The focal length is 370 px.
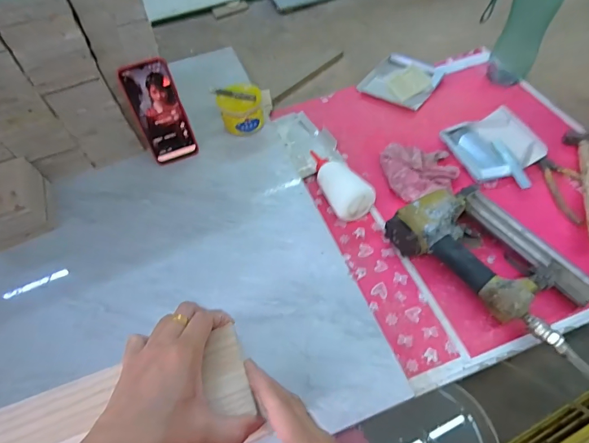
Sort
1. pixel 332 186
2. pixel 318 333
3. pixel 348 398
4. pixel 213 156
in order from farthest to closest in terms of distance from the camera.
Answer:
pixel 213 156
pixel 332 186
pixel 318 333
pixel 348 398

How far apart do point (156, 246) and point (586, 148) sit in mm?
711

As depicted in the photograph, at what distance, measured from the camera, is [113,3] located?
516 mm

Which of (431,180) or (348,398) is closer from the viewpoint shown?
(348,398)

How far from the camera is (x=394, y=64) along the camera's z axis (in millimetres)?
794

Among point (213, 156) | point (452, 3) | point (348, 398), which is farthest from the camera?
point (452, 3)

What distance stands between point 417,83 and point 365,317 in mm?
506

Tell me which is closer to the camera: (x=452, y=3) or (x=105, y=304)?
(x=105, y=304)

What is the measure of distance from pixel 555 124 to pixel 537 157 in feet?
0.424

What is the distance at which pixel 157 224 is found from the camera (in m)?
0.591

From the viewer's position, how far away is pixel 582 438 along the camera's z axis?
28.76 inches

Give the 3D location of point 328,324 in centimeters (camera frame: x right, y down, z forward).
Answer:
(4.4, 13.4, 48.5)

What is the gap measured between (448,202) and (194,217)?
386mm

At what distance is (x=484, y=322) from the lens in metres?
0.480

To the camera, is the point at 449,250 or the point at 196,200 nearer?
the point at 449,250

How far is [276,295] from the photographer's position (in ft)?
1.680

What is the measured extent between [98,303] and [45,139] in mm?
292

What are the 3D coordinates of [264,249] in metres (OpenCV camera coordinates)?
(-0.045, 0.042, 0.561)

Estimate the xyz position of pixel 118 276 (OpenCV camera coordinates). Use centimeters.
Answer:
(-25.5, 7.9, 54.0)

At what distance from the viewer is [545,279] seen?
47.2cm

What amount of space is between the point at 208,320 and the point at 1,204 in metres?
0.431

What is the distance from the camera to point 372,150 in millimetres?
683

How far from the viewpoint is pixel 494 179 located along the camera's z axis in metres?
0.610
